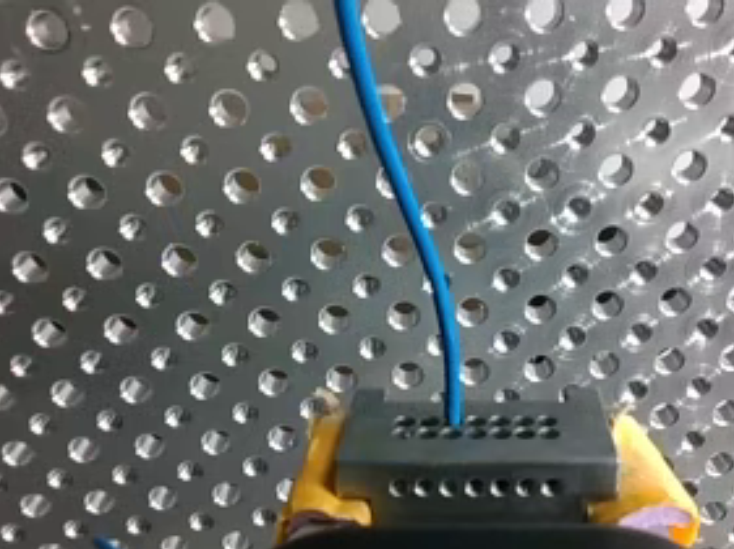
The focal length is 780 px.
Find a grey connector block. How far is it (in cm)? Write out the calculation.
Pixel: (510, 469)
Opposite edges: (338, 457), (615, 457)
Span in pixels = 615 − 338 = 277 px
Real span ≈ 4.1 cm
Distance from the camera = focal length × real span ÷ span in pixels = 780 × 4.1 ÷ 277 = 11.5 cm
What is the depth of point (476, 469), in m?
0.114
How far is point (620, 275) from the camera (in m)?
0.229
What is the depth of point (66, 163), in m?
0.204
